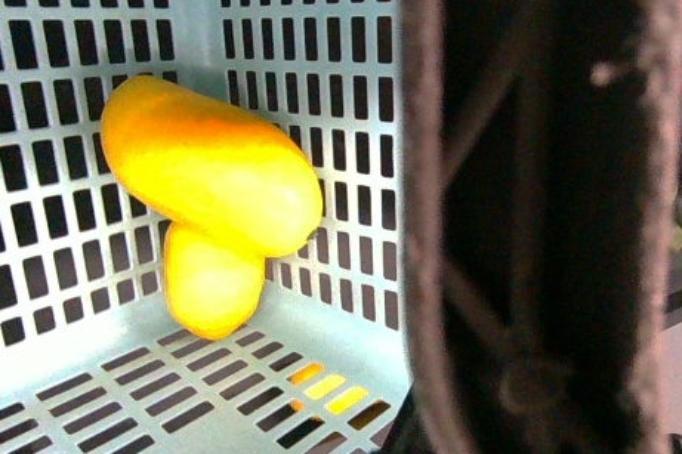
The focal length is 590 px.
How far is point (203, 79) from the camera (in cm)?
31.4
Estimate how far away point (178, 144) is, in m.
0.257
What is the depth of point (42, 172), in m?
0.271
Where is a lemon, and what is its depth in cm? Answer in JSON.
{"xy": [213, 280], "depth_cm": 30.0}
